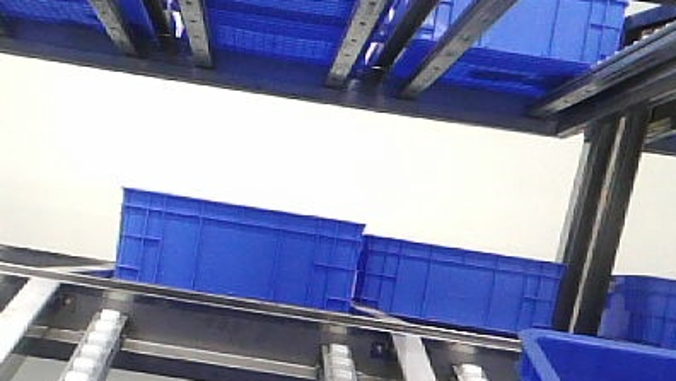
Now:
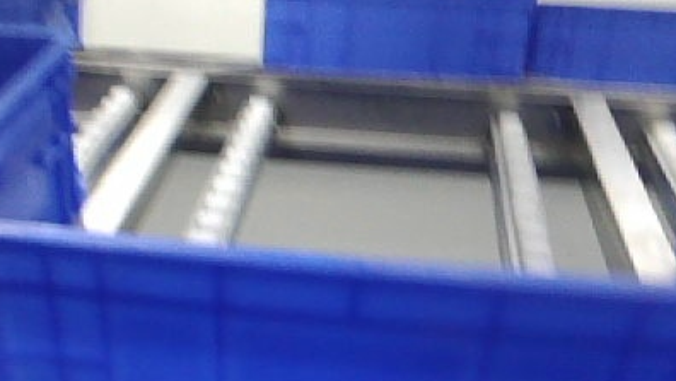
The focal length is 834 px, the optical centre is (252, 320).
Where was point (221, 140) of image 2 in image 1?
[69, 349]
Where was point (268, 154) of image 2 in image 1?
[113, 366]
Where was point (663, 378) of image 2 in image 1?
out of view
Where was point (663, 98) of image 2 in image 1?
[468, 339]
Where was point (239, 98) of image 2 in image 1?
[91, 309]
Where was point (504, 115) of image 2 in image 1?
[334, 346]
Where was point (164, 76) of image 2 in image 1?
[19, 279]
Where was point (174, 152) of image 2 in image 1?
[21, 358]
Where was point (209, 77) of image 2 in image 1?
[62, 285]
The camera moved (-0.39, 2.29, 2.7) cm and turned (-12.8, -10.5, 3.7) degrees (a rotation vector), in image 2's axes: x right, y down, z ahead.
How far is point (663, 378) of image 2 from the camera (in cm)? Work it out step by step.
Match in image 1: out of view, so can't triangulate
Depth by eye ≈ 40.3 cm
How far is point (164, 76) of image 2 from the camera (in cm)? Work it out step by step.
Match in image 1: (19, 279)
Lens distortion: small
With the camera's turn undone = (19, 279) rotated by (12.8, 10.5, -3.7) degrees = (165, 102)
Disparity in y = 102 − 76 = 26 px
Pixels from centre = 102 − 320 = -218 px
Depth = (focal length × move down − pixels from centre × move ahead) ÷ disparity = (834 × 2.29 − (-218) × 2.7) ÷ 26 = (1909.86 − (-588.6)) ÷ 26 = 2498.46 ÷ 26 = 96.1 cm
